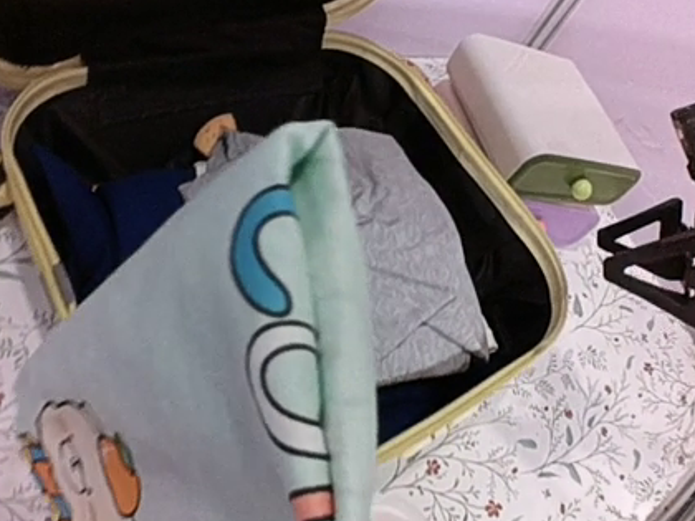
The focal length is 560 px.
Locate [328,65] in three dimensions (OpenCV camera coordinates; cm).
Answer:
(-2.0, -21.5, 59.7)

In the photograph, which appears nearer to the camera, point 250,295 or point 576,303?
point 250,295

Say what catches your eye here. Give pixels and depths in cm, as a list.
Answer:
- small white box (532, 119): 56.1 cm

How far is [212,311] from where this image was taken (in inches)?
4.04

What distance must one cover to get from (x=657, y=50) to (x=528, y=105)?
0.36m

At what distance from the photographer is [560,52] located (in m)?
0.90

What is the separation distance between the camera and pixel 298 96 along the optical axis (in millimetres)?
582

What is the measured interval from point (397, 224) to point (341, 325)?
1.222 feet

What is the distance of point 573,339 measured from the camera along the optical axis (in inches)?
24.90

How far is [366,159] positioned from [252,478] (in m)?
0.41

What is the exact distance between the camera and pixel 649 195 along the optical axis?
825 millimetres

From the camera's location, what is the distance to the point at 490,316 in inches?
21.96

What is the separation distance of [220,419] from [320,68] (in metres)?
0.54

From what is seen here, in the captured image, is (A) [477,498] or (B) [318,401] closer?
(B) [318,401]

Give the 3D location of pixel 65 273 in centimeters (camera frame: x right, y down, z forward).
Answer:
(-17.8, 0.7, 32.6)

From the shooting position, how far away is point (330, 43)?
579 millimetres

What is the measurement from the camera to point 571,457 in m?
0.54

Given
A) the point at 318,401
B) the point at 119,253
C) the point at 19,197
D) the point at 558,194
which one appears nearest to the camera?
the point at 318,401
